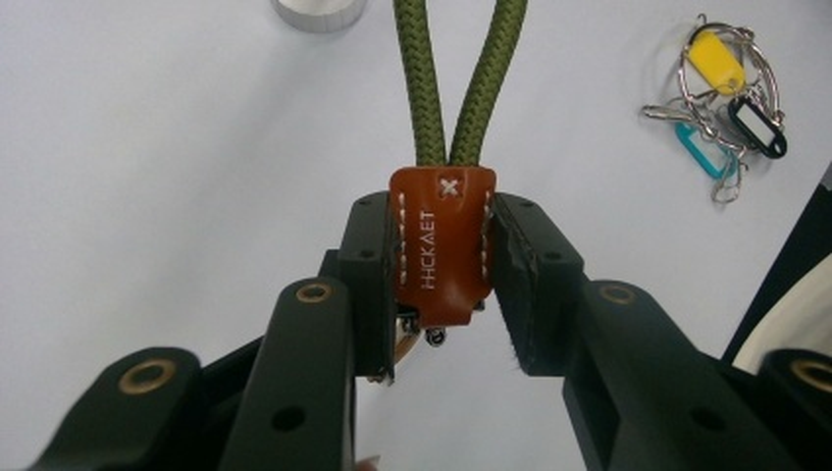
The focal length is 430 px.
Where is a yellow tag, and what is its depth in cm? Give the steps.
Position in the image: (711, 57)
Edge pixels: (695, 40), (740, 91)
Apparent span = √((740 - 695)² + (91 - 40)²) = 68 px
Actual span ≈ 4.5 cm
Depth = focal length × actual span / apparent span = 430 × 4.5 / 68 = 28.5 cm
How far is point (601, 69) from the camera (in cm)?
27.5
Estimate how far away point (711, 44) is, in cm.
27.8
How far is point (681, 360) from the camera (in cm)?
6.1
